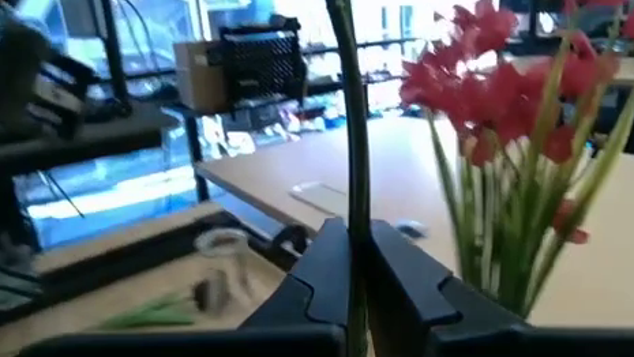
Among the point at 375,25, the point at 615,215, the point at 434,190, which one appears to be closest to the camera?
the point at 615,215

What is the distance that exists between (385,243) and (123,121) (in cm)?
105.4

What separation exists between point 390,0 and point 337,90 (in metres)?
2.252

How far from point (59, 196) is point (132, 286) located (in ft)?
9.774

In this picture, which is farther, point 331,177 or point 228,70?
point 228,70

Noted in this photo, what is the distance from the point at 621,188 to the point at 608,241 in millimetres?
245

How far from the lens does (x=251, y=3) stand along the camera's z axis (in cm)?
377.0

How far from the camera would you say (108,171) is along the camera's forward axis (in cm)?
353.2

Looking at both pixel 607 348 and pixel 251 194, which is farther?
pixel 251 194

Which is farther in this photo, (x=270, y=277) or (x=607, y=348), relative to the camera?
(x=270, y=277)

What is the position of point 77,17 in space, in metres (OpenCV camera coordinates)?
(-0.512, -0.345, 0.934)

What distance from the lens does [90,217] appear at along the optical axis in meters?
2.820

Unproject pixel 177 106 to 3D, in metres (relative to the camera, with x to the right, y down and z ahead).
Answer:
(-0.781, -0.403, 2.482)

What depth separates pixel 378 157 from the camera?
1129 mm

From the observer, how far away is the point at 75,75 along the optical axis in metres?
0.294

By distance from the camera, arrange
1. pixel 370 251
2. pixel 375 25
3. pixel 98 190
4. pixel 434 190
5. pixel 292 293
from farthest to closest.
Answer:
pixel 375 25
pixel 98 190
pixel 434 190
pixel 370 251
pixel 292 293

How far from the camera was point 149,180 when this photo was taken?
3352 mm

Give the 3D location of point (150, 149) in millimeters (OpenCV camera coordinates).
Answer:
(-373, -66, 996)

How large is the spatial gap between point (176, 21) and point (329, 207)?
10.064 feet

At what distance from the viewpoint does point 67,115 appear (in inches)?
11.43

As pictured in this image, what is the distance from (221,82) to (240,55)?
176 millimetres

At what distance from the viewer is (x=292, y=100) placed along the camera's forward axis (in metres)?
2.576

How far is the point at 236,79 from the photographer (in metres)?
2.330
